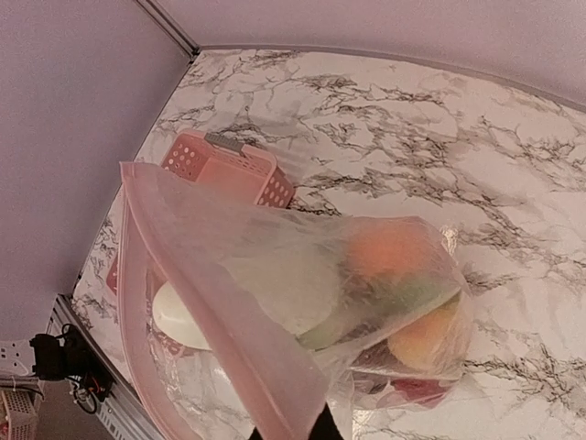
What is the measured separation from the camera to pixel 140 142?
0.69 meters

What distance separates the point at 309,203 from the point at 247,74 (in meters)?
0.32

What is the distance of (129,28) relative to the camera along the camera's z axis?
0.59m

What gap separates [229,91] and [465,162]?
453mm

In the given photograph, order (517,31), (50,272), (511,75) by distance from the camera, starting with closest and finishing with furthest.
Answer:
(517,31)
(511,75)
(50,272)

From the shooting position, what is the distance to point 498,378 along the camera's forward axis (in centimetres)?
27.1

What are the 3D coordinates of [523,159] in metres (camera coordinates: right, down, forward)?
(0.313, -0.075, 0.330)

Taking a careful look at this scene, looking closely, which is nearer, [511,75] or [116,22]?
[511,75]

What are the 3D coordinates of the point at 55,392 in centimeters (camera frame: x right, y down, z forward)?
(-57.7, 44.0, 56.1)

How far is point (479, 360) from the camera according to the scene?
0.29 m

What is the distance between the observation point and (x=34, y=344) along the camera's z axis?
416mm

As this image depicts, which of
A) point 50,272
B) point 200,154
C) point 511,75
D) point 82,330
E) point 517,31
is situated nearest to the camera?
point 517,31

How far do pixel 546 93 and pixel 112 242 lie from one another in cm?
84.1

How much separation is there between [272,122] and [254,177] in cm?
10.4

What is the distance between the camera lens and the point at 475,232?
335 millimetres

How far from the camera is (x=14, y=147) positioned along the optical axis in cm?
47.2

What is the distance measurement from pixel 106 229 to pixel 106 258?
7.0 cm

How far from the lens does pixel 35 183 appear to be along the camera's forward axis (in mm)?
535

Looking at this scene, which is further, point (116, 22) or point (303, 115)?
point (116, 22)

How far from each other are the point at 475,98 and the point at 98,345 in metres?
0.81

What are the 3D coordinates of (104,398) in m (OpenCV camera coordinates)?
(-0.356, 0.357, 0.483)

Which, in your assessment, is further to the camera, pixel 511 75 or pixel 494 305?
pixel 511 75

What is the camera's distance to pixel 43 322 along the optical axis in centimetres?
61.9
